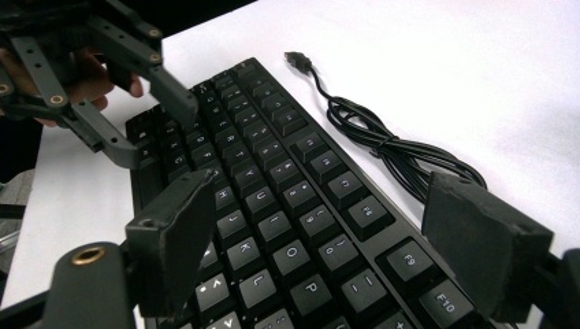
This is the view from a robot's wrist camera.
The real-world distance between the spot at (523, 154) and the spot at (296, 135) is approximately 13cm.
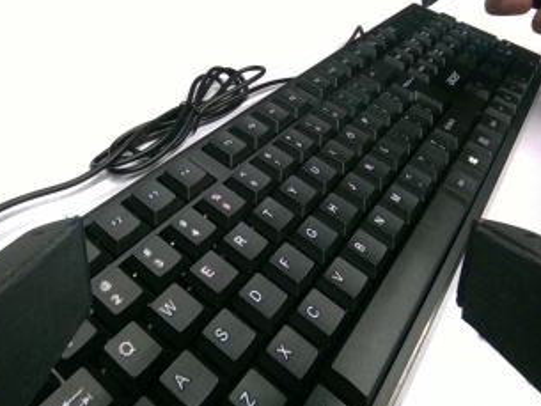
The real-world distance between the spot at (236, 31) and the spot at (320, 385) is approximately 28cm.
